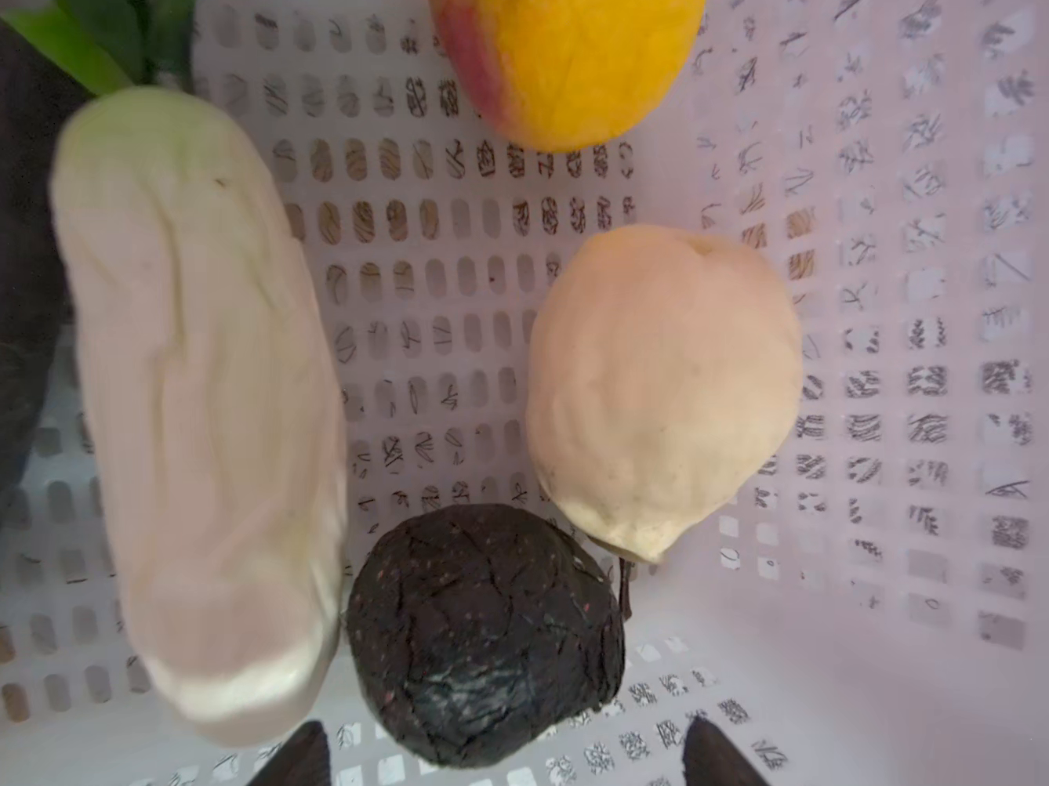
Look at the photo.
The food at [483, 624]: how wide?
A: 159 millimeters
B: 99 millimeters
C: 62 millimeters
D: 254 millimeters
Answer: C
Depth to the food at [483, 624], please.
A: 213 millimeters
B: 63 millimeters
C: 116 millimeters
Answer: C
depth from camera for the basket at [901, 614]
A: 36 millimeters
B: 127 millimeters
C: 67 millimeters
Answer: B
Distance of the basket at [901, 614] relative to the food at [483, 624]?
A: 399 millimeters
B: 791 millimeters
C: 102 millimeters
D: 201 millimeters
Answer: C
